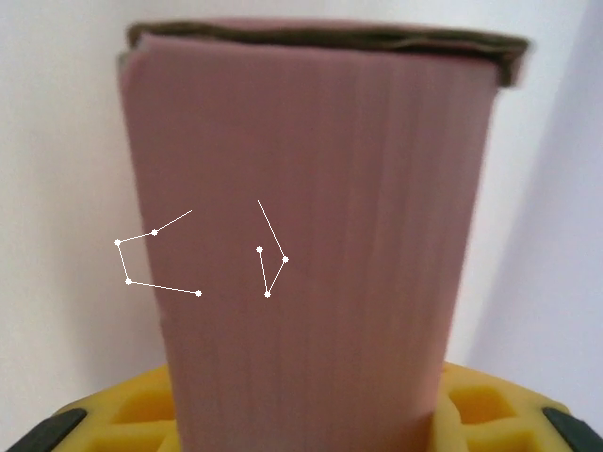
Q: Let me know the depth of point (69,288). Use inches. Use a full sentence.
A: The range from the camera to point (69,288) is 4.4 inches.
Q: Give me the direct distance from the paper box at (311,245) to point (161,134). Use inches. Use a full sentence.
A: As the crow flies, the paper box at (311,245) to point (161,134) is 0.9 inches.
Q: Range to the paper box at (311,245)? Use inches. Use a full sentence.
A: The paper box at (311,245) sits 1.9 inches from the camera.
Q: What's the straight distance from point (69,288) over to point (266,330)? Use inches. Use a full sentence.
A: Point (69,288) and point (266,330) sit about 3.5 inches from each other.
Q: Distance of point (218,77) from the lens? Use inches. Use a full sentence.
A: The camera depth at point (218,77) is 1.6 inches.
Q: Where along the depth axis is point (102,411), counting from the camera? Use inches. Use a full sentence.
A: In this image, the depth of point (102,411) is roughly 2.4 inches.
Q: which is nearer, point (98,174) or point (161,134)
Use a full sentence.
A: Of the two, point (98,174) and point (161,134), the one nearest the camera is point (161,134).
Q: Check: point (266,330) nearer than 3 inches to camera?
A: yes
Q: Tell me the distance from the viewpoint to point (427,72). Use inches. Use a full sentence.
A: From the look of it, point (427,72) is 1.7 inches from the camera.
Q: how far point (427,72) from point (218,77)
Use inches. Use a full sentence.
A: The 3D distance between point (427,72) and point (218,77) comes to 1.0 inches.
